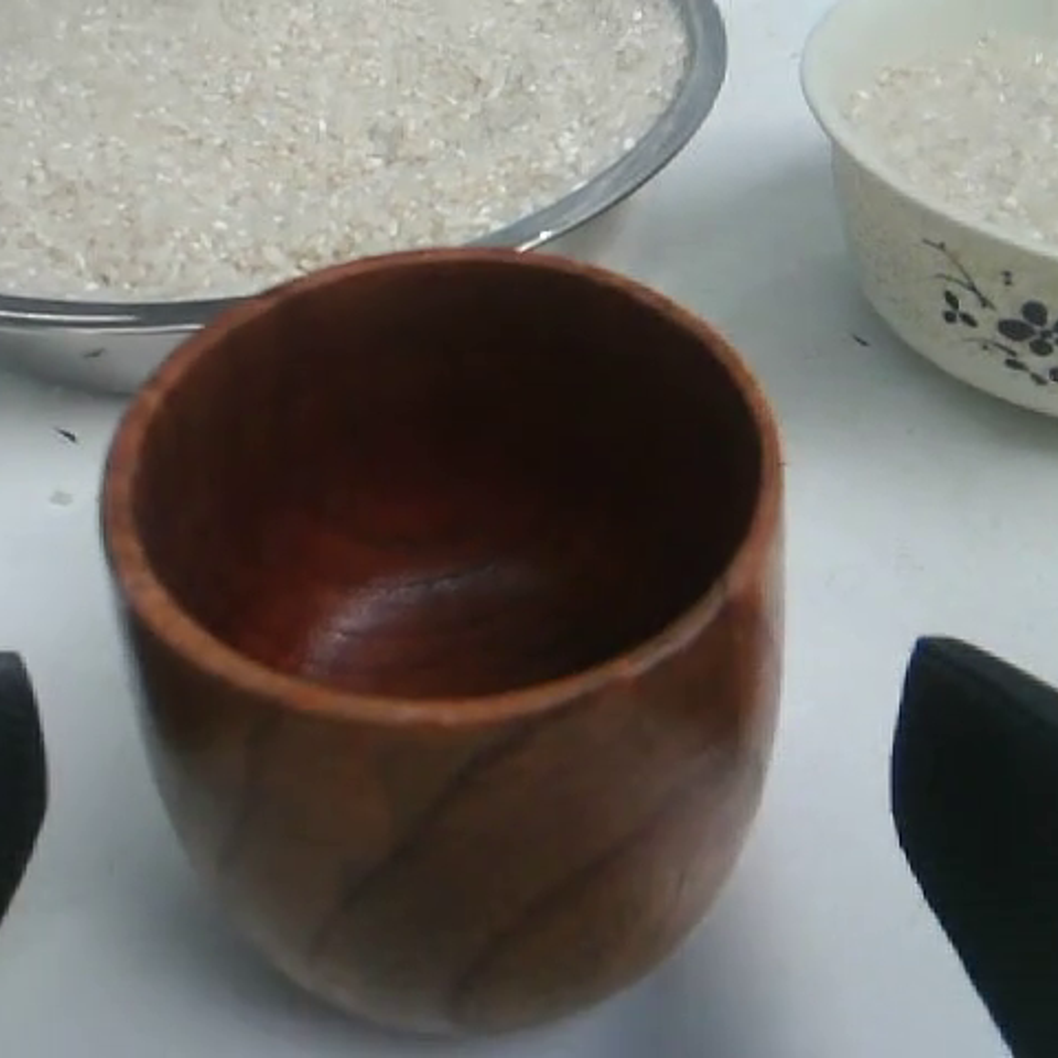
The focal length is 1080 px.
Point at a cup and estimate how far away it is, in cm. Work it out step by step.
Position in the image: (452, 838)
Edge pixels: (128, 641), (779, 641)
Apparent size = 779 − 128 = 651 px
True size ≈ 6.1 cm
Depth = focal length × true size ÷ apparent size = 1080 × 6.1 ÷ 651 = 10.1 cm
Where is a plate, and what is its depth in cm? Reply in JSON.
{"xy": [12, 305], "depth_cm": 20.2}
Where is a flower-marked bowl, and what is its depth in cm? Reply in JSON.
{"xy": [981, 298], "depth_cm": 18.4}
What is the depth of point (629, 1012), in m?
0.14
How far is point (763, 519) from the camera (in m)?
0.10
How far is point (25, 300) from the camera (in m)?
0.20
